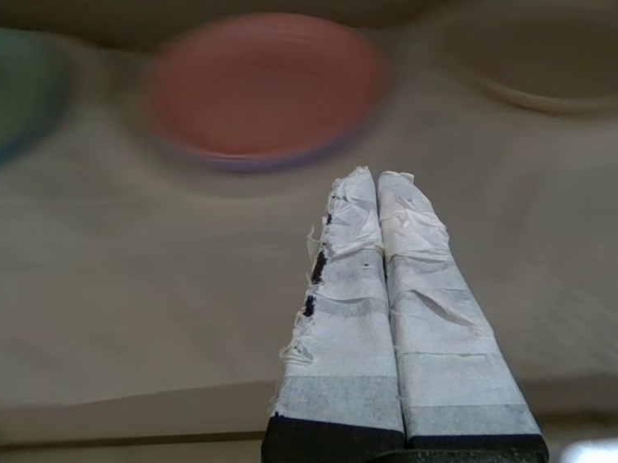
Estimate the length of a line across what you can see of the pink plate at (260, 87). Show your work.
Physical size ≈ 19.5 cm
Edges: (147, 87), (381, 87)
Apparent size = 381 - 147 = 234 px
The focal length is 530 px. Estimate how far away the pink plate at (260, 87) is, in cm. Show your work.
Distance from the camera = focal length * physical size / apparent size = 530 * 19.5 / 234 = 44.2 cm
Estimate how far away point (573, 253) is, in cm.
44.0
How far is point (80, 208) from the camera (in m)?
0.387
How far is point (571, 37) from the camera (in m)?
0.518
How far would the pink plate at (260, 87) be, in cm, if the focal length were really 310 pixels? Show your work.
Distance from the camera = focal length * physical size / apparent size = 310 * 19.5 / 234 = 25.8 cm
